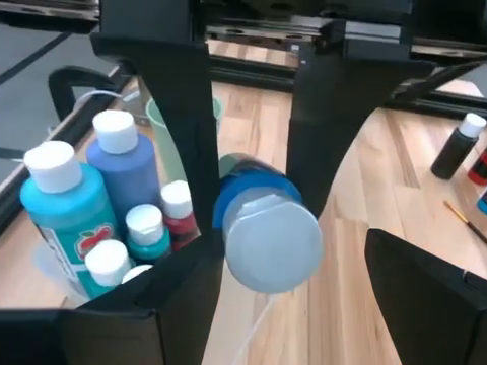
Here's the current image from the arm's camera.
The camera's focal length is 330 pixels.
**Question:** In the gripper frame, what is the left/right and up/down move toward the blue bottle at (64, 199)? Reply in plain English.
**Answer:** To line the gripper up with the blue bottle at (64, 199) in its own frame, it should move 14.3 cm left and 2.4 cm down.

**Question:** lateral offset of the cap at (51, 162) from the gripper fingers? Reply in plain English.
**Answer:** Measured left/right from the fingertips, the cap at (51, 162) sits 14.5 cm left.

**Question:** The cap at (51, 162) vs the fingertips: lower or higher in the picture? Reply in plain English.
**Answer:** In the picture, the cap at (51, 162) appears higher than the fingertips.

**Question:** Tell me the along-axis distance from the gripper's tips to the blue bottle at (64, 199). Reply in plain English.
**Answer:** In the gripper's forward direction, the gap from the tips to the blue bottle at (64, 199) measures 9.6 cm.

